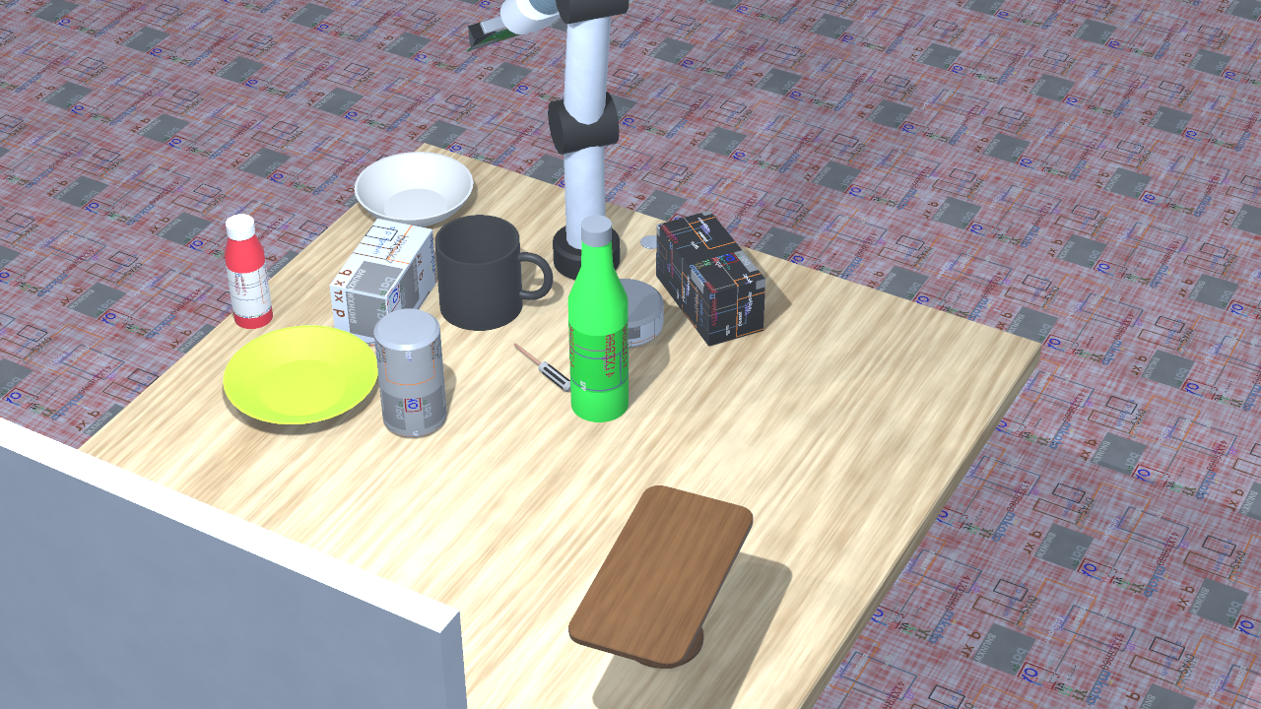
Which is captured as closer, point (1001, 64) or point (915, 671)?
point (915, 671)

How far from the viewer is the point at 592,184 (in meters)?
2.376

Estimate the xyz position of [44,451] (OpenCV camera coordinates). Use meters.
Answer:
(-0.357, 0.059, 1.337)

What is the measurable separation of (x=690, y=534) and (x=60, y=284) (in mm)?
1824

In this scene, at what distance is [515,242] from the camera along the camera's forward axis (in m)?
2.375

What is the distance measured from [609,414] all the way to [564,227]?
29.6 cm

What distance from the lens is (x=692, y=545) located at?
1990 mm

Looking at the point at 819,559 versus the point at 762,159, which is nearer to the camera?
the point at 819,559

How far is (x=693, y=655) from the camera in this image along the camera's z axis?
1.999 m

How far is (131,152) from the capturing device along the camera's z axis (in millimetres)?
3810

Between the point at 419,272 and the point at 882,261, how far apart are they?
1336mm

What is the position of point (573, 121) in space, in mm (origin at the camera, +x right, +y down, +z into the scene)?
(-60, -247, 2317)

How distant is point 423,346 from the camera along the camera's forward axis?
2.169 meters

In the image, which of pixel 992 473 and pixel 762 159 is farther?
pixel 762 159

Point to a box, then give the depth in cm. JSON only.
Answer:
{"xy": [710, 278], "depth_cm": 232.7}

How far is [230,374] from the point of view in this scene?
228.9 centimetres

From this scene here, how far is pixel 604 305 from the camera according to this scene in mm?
2168

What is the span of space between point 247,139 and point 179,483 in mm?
1738
